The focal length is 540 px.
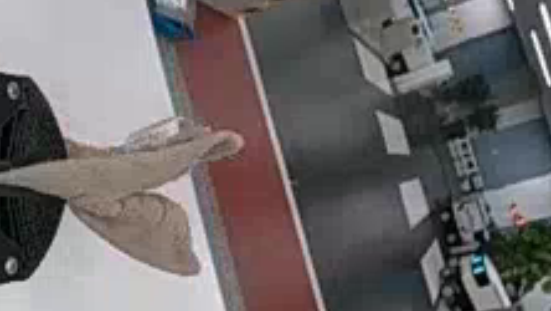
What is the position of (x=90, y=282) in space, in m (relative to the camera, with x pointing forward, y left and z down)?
(0.396, 0.140, 0.096)

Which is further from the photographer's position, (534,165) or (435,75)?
(534,165)

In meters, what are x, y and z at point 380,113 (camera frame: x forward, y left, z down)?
(7.119, -1.356, -0.543)

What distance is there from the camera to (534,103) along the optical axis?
14083 millimetres

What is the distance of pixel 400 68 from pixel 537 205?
7441mm

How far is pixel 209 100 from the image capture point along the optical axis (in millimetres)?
2753

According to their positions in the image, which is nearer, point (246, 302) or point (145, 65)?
point (145, 65)

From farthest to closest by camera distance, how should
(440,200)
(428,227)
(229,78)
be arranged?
(440,200)
(428,227)
(229,78)

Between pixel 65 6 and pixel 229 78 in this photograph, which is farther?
pixel 229 78

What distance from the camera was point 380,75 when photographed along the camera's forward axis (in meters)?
8.105

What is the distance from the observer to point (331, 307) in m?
3.409

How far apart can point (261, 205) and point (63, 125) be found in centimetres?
257.3

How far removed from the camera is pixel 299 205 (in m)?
3.450

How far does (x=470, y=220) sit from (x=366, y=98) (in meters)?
3.765

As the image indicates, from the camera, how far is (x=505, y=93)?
1415.2cm

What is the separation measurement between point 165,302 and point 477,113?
14.953m

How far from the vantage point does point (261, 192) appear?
3025mm

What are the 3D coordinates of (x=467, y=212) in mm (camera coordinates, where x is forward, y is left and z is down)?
(9105, -3180, 957)

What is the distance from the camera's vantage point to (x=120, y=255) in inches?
17.04

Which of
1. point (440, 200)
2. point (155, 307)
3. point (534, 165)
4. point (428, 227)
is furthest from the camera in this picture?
point (534, 165)

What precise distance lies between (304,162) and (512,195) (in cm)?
1236.4

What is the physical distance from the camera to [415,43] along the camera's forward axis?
8776 millimetres

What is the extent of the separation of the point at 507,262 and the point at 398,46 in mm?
3769
